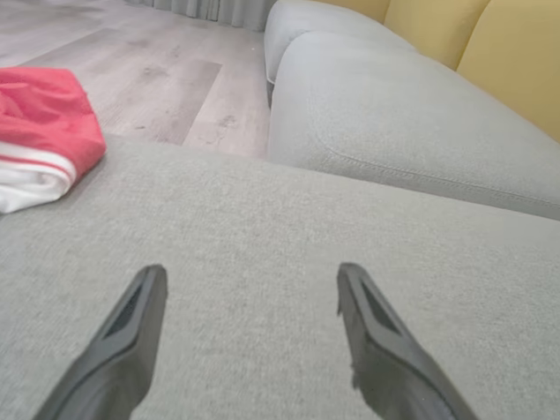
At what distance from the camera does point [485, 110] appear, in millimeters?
928 millimeters
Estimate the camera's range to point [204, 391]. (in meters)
0.186 meters
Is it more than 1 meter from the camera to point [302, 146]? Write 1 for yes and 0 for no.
0
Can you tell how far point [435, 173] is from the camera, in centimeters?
62.8 centimeters
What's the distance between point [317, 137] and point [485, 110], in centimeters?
45.3 centimeters
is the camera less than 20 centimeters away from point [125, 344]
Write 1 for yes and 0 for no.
1
